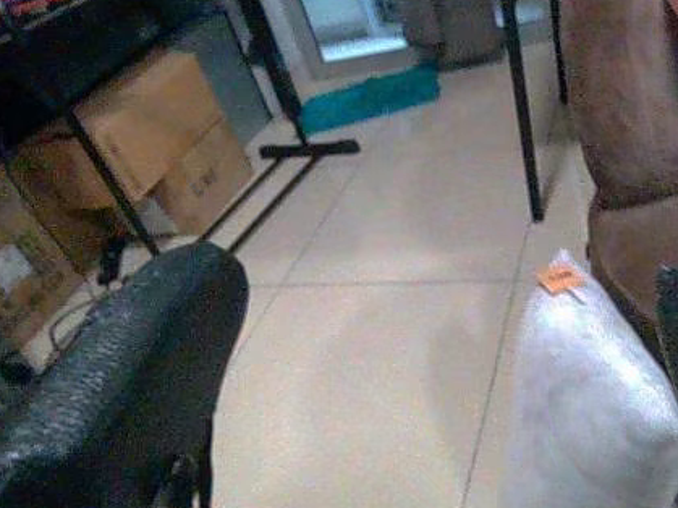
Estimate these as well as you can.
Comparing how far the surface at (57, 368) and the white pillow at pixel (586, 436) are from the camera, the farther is the white pillow at pixel (586, 436).
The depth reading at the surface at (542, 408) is 65.3 cm.
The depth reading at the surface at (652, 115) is 66.6 cm.
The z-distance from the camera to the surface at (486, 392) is 105.9 cm.
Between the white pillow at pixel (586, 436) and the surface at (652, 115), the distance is 33.9 cm.
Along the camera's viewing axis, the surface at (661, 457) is 54.8 cm out.
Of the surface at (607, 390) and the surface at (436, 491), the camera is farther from the surface at (436, 491).
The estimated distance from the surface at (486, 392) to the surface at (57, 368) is 104.8 cm.
